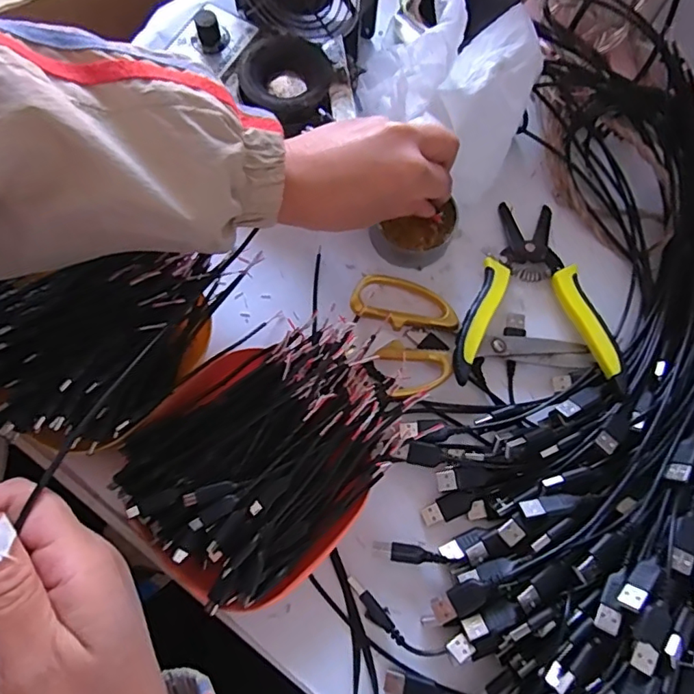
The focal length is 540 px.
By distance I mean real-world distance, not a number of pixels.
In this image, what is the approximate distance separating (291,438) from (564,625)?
0.615ft

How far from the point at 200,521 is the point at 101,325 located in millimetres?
136

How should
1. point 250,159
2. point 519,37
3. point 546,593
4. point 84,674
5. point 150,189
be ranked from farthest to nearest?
1. point 519,37
2. point 546,593
3. point 250,159
4. point 150,189
5. point 84,674

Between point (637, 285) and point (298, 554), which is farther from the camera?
point (637, 285)

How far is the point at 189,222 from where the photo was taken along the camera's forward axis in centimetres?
27.3

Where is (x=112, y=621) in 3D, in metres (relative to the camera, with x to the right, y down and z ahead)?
(-0.093, 0.109, 0.214)

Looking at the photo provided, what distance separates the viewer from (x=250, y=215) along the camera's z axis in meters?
0.315

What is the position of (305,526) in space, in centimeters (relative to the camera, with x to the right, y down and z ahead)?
(-2.5, 10.8, 32.4)

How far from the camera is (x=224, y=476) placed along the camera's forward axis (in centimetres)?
31.6

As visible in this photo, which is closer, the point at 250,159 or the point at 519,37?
the point at 250,159

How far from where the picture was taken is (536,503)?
1.092 feet

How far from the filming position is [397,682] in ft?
1.068

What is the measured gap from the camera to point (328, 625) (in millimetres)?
344

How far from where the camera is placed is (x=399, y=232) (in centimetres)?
41.3

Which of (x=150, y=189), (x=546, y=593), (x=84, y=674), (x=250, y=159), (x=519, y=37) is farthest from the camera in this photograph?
(x=519, y=37)

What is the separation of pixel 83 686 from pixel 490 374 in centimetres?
29.3

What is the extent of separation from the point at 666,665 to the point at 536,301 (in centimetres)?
24.2

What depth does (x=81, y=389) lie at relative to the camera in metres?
0.324

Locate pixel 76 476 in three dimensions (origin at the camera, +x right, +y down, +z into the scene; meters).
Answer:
(-0.172, 0.083, 0.343)

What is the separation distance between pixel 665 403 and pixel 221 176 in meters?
0.317

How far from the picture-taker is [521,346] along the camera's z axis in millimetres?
388

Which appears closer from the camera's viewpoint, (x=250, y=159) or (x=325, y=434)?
(x=250, y=159)

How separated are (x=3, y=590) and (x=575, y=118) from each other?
17.96 inches
